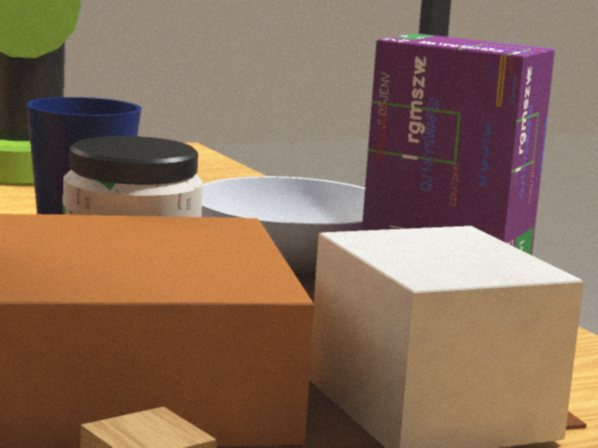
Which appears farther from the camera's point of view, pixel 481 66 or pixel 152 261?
pixel 481 66

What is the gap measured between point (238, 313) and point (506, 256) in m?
0.15

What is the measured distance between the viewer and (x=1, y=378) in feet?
1.89

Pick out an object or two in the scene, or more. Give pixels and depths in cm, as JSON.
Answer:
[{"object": "box", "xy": [444, 337], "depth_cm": 59.6}]

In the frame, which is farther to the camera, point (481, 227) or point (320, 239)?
point (481, 227)

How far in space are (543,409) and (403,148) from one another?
227mm

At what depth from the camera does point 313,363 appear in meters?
0.69

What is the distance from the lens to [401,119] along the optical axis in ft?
2.62

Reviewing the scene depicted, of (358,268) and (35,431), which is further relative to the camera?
(358,268)

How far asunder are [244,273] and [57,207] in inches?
9.82

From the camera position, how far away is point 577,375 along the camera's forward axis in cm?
73.9

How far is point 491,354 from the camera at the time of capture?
0.61 metres

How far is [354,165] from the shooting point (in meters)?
5.47

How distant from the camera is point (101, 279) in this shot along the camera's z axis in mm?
611

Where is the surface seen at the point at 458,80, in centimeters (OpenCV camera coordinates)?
(9.6, -8.6, 77.7)

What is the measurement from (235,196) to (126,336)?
1.297ft

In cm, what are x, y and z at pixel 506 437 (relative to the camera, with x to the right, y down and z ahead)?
(10.0, 10.3, 62.5)

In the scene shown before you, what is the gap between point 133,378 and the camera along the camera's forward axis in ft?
1.93
